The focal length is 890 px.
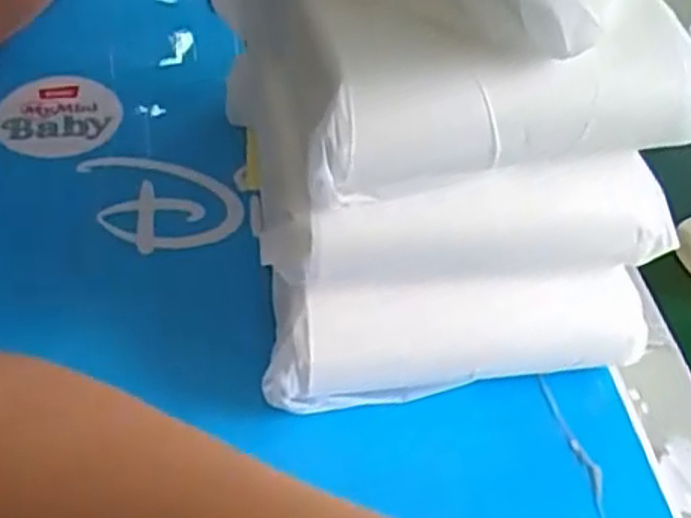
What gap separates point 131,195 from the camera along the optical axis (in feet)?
1.39

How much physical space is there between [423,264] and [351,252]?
3.0 centimetres

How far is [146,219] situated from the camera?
0.42m

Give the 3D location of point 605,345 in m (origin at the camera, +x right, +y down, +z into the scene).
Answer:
(0.105, 0.035, 0.357)

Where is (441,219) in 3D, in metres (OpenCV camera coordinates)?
(0.035, -0.015, 0.322)

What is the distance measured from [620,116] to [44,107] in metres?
0.30

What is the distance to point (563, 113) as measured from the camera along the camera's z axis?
301 millimetres

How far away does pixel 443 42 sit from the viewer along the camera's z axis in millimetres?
278

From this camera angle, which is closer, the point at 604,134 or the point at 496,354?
the point at 604,134

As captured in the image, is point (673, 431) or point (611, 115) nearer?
point (611, 115)

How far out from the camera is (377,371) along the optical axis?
349 mm

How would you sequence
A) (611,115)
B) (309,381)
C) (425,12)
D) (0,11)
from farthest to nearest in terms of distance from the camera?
(0,11), (309,381), (611,115), (425,12)

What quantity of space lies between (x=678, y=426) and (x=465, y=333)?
0.339 ft

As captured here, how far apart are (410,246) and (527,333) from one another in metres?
0.06

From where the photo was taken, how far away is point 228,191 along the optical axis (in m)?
0.43

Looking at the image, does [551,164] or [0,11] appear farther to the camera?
[0,11]

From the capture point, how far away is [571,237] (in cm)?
33.6

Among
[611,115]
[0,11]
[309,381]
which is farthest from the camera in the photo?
[0,11]

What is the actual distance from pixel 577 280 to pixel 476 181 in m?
0.07

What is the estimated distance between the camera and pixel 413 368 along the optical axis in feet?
1.15

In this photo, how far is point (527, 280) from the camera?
343 mm

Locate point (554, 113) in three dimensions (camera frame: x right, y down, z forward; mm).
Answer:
(72, -50, 300)

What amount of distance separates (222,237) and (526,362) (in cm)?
15.0
